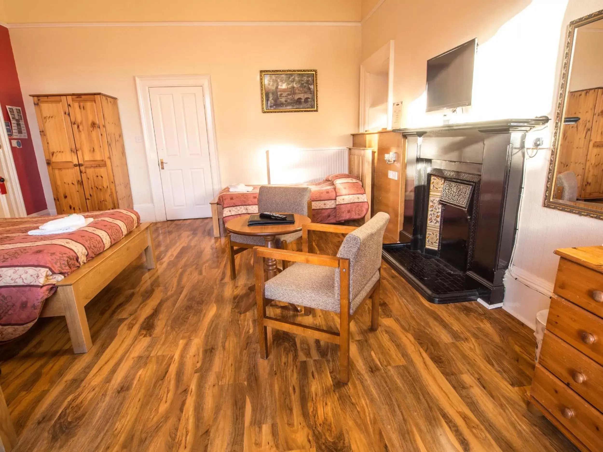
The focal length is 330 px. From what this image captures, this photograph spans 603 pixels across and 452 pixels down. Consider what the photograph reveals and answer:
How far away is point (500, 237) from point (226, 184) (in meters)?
4.38

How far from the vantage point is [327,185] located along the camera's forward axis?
4906mm

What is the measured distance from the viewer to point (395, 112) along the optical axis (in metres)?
4.10

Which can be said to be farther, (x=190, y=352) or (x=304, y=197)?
(x=304, y=197)

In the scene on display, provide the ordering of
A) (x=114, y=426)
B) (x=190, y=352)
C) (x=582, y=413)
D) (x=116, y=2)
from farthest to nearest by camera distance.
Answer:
(x=116, y=2) → (x=190, y=352) → (x=114, y=426) → (x=582, y=413)

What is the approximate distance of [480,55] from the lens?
2.54 metres

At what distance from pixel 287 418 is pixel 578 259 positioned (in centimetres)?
136

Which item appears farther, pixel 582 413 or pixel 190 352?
pixel 190 352

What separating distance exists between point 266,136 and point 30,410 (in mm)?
4764

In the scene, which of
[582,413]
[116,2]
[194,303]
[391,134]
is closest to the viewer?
[582,413]

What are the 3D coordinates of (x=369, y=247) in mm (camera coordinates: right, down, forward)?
(351, 113, 1719)

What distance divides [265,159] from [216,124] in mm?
969

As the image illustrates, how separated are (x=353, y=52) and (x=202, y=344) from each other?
516 cm

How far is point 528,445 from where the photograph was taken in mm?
1360

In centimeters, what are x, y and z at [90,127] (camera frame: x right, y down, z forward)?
(-291, -135, 461)

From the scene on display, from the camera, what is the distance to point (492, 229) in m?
2.35

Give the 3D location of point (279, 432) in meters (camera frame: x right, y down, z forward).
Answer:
(-0.09, 0.90, 1.46)

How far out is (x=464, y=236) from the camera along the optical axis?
288cm

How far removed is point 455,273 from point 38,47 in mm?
6293

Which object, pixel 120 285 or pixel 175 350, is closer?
pixel 175 350

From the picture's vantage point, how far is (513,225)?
7.48 feet

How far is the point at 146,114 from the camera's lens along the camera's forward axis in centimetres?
523

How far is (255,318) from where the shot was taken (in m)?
2.37
